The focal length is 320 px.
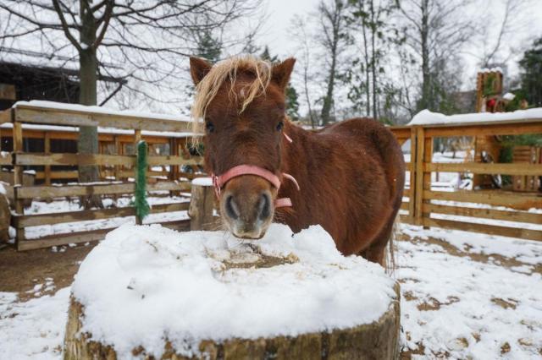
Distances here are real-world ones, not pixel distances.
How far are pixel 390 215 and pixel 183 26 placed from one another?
6823 millimetres

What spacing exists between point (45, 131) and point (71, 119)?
5736 mm

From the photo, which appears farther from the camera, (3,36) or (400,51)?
(400,51)

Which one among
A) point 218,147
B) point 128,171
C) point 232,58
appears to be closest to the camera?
point 218,147

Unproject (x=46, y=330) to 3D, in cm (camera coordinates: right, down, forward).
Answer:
(-181, 122, 257)

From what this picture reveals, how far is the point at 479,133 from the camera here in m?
5.68

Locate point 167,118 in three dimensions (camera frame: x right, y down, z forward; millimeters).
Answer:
(-1987, -1176, 6117)

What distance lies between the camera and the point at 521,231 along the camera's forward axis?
509cm

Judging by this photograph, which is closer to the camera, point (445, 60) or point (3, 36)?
point (3, 36)

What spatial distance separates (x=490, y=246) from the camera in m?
5.24

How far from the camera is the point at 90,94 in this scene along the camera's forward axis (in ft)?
25.2

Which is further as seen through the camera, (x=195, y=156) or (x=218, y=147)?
(x=195, y=156)

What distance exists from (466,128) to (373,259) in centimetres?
392

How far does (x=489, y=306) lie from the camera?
317 cm

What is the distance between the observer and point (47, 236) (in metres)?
4.84

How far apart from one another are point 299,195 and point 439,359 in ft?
5.37

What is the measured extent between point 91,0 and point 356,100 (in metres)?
10.5

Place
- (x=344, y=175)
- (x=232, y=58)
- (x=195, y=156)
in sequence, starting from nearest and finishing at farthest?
(x=232, y=58) < (x=344, y=175) < (x=195, y=156)

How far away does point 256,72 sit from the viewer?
76.2 inches

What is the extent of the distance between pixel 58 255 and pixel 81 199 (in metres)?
3.14

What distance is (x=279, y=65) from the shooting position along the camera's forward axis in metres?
2.05

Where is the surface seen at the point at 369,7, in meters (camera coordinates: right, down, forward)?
(4.24, -7.45, 13.73)

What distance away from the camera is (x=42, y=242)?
4.69 metres
